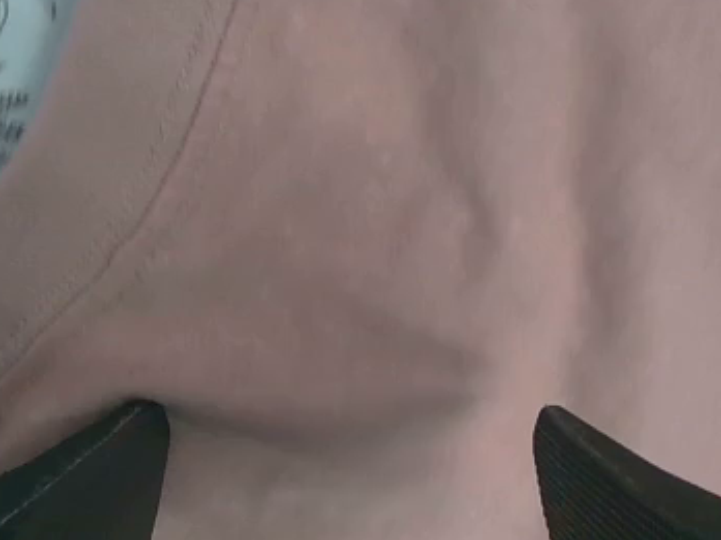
From the lens, the surface at (x=224, y=439) is about 0.154 m away.
From the lens, the surface at (x=610, y=116) is about 0.155 m away.
From the lens, the surface at (x=392, y=313) is about 0.152 m away.
From the lens, the surface at (x=38, y=464) is about 0.107 m away.
From the lens, the surface at (x=597, y=154) is about 0.156 m away.
From the lens, the surface at (x=703, y=536) is about 0.083 m away.
The distance between the lens and the surface at (x=413, y=241) is 0.149 m.
